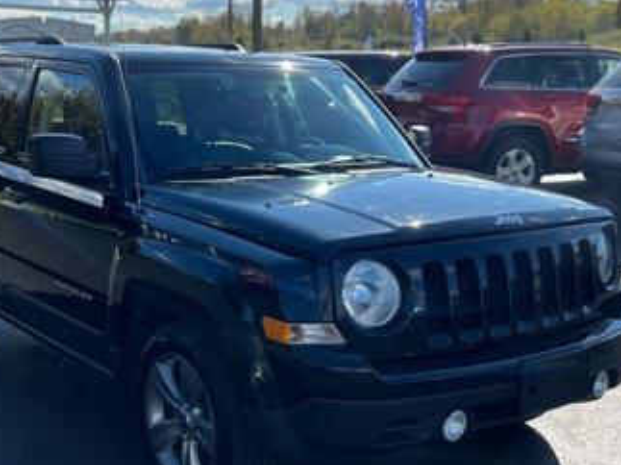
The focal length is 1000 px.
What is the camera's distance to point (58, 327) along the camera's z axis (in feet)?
16.1

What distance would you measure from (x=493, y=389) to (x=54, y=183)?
7.87 feet

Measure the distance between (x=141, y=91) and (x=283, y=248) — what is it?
1474mm

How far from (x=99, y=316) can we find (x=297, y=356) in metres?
1.42

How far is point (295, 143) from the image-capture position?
4880 millimetres

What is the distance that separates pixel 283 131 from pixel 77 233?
1.11 meters

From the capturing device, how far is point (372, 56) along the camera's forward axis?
56.1 ft

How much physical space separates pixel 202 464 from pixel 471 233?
140 cm

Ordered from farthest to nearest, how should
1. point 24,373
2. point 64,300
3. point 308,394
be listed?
point 24,373 → point 64,300 → point 308,394

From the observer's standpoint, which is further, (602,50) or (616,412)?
(602,50)

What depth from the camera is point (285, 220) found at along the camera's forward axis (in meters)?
3.68

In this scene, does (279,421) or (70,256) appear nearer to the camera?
(279,421)

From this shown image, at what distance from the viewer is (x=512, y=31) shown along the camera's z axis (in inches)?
3010

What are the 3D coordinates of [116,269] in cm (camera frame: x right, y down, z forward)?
(-83, 16, 426)

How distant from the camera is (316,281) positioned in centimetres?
343

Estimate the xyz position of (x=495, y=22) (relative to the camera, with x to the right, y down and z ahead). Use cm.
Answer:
(1463, -1669, 8005)

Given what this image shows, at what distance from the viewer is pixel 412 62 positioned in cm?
1310

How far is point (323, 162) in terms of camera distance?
4.77 m

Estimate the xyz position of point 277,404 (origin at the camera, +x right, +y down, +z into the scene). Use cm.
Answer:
(-11, 60, 345)

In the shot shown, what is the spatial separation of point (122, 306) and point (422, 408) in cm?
151

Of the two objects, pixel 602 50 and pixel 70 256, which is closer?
pixel 70 256

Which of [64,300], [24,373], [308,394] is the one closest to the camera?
[308,394]

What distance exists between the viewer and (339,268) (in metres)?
3.45
